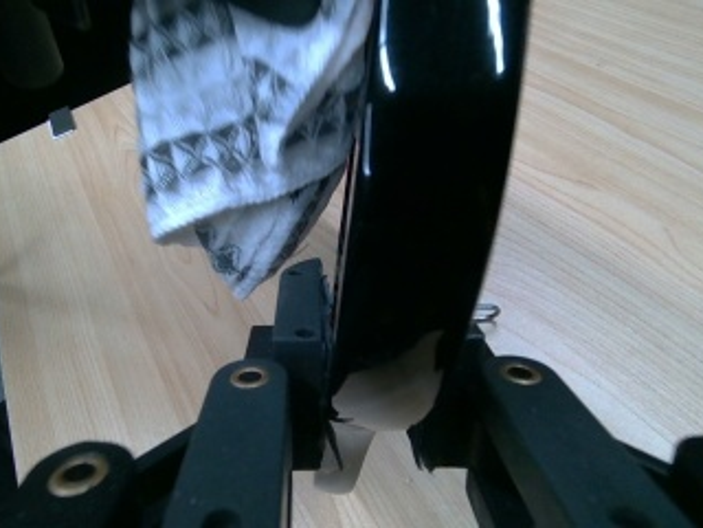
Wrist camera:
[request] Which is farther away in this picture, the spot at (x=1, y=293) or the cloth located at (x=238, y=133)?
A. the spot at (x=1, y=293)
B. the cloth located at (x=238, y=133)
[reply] A
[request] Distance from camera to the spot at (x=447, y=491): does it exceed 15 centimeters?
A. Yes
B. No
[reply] A
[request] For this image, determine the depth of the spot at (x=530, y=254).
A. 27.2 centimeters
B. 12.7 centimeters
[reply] A
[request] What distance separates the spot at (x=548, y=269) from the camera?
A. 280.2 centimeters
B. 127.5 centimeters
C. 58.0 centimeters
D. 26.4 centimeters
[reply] D
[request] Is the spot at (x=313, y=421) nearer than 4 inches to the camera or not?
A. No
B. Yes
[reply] B
